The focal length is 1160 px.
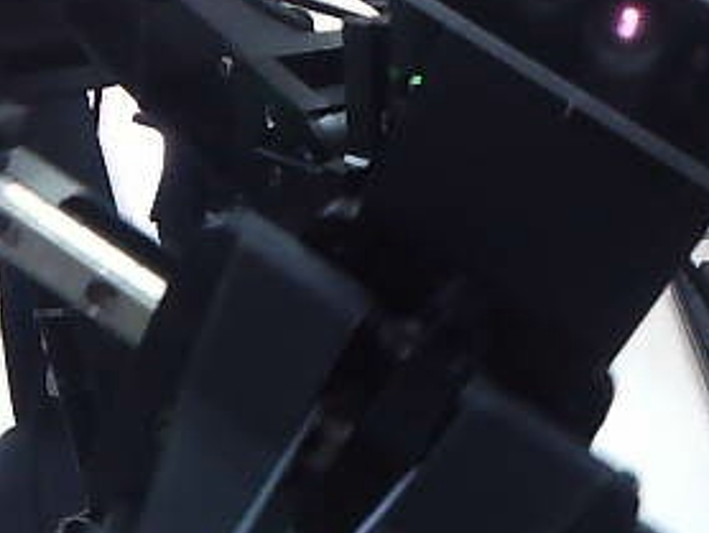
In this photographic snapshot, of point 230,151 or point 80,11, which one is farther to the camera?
point 80,11

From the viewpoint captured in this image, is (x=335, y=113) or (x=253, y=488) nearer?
(x=253, y=488)

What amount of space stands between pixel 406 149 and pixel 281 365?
3.8 centimetres

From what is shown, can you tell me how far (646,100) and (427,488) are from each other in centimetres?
5.8

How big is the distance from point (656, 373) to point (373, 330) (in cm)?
81.0

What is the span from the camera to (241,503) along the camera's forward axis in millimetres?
162

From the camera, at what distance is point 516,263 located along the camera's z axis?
6.88 inches

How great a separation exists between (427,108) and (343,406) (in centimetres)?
4.5

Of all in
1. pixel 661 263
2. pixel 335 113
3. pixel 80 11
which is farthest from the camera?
pixel 80 11

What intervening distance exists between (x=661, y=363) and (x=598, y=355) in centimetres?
81.2

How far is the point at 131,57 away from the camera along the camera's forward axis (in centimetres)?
39.1

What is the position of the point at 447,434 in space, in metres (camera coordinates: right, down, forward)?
(0.013, 0.023, 0.157)

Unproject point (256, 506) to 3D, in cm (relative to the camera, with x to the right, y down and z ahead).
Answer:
(-1.4, 3.4, 16.5)

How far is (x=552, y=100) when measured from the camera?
0.534 ft

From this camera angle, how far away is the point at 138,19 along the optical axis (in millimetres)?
385

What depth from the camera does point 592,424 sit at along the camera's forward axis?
18.5cm

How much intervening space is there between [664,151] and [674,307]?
95.3 centimetres

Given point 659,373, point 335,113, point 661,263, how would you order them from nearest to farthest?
1. point 661,263
2. point 335,113
3. point 659,373

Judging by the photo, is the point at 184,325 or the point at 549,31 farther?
the point at 184,325

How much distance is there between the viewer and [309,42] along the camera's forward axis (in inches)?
14.05

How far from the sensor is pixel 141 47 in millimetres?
385

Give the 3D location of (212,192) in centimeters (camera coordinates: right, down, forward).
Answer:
(-4.4, -2.3, 36.5)

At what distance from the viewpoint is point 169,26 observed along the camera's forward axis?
0.37 metres
